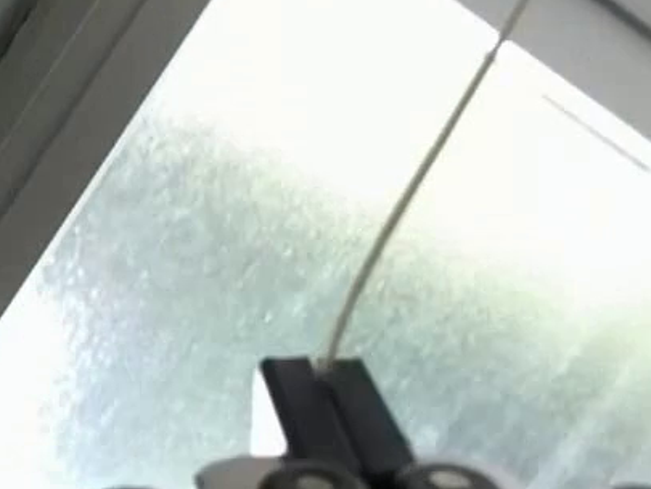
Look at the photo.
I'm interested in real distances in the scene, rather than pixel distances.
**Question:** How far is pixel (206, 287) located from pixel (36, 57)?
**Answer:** Straight line: 66 mm.

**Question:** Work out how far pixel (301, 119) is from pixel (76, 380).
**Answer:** 80 mm

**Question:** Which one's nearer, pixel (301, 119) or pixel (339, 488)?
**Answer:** Looks like pixel (339, 488).

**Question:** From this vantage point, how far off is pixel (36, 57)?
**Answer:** About 251 mm.

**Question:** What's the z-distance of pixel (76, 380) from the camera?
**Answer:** It's 264 mm away.

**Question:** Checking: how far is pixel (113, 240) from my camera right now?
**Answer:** Maybe 266 mm.

